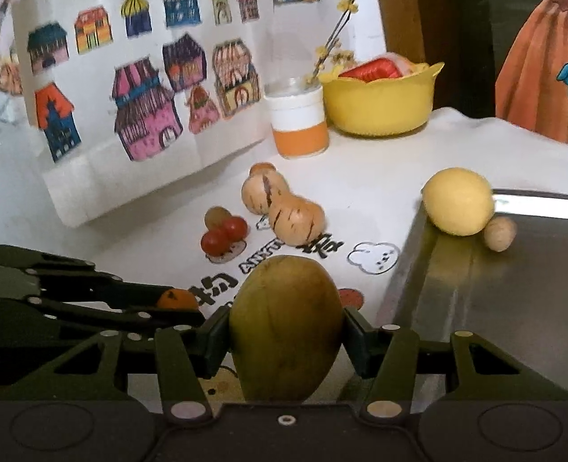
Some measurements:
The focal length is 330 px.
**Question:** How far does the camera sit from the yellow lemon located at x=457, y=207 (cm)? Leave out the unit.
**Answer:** 23.3

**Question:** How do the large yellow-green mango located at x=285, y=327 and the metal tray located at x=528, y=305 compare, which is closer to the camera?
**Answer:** large yellow-green mango

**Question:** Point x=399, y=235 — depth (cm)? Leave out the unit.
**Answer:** 27.6

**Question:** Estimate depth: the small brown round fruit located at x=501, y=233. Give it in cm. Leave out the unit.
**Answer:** 21.4

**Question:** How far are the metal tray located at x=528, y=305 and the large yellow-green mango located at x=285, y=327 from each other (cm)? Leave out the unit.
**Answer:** 17.5

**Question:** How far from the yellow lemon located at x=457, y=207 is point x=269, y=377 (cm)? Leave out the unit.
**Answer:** 19.7

